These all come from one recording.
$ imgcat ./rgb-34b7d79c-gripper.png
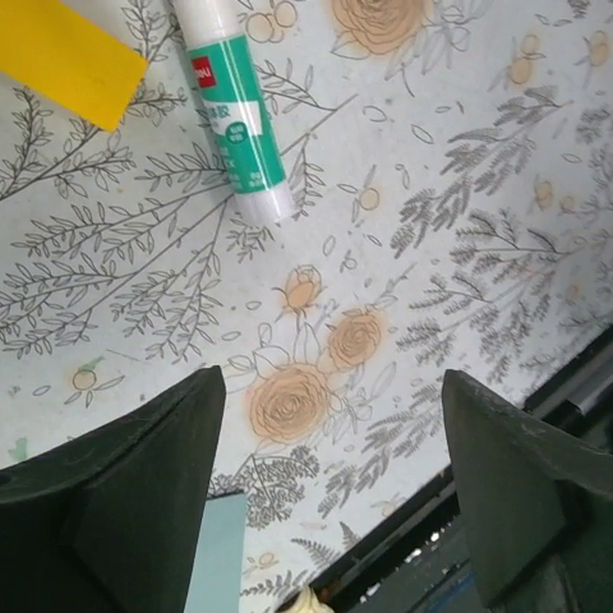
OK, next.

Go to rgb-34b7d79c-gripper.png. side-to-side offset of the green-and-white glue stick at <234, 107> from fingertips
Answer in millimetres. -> left: 30
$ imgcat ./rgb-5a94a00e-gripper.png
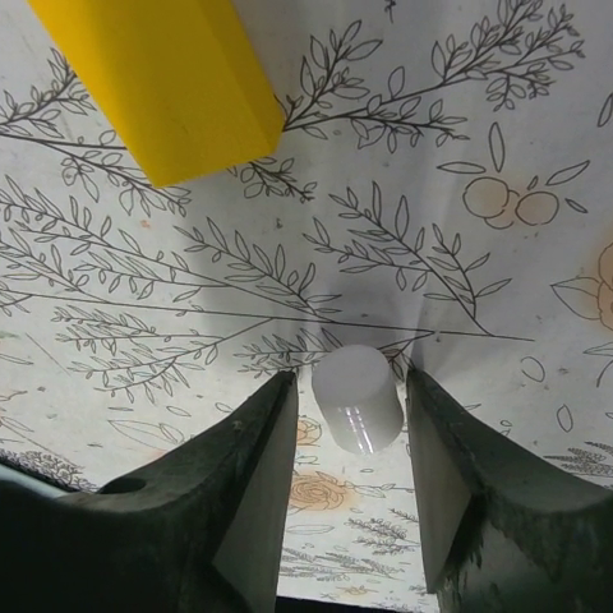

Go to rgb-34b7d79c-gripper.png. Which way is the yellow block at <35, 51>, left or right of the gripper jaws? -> left
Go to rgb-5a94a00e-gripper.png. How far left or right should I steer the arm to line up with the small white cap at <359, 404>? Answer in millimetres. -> right: 2
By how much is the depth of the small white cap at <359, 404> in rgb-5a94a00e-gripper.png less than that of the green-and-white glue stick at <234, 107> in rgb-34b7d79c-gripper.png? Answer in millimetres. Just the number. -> 36
